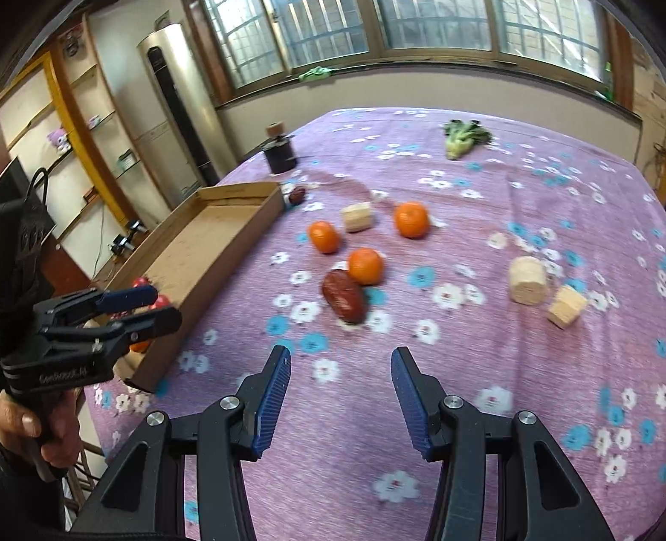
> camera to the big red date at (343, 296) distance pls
about 20.2 cm
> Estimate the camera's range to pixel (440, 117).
about 50.9 cm
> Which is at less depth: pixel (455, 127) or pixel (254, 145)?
pixel (455, 127)
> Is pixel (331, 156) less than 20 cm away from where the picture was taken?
no
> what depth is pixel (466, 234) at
about 24.1 cm
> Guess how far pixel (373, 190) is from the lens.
about 31.2 cm
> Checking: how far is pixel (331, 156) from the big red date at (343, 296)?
about 34.2 cm
